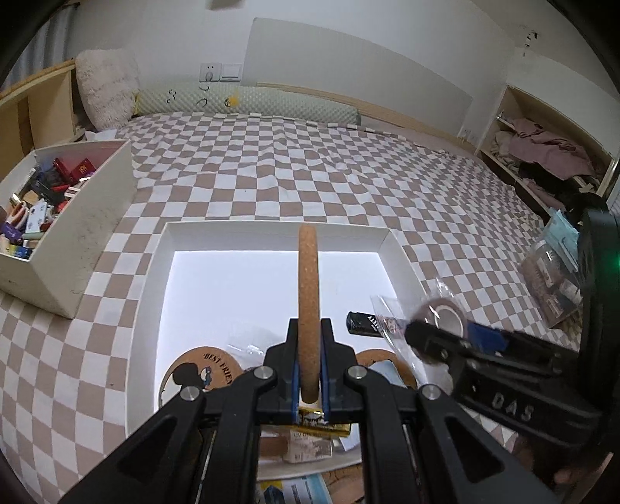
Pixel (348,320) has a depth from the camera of 27 cm.
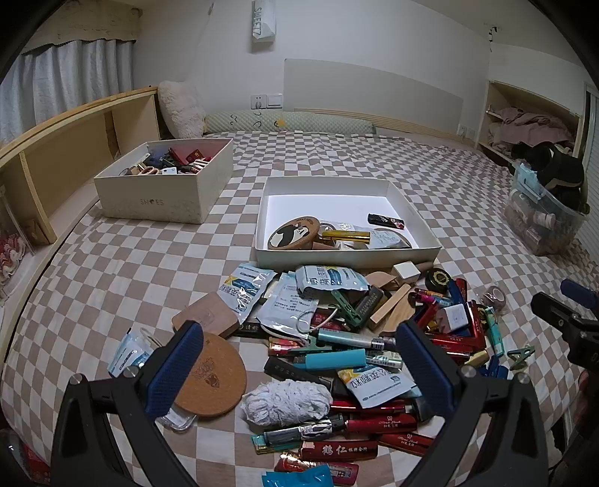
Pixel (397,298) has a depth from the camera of 30 cm.
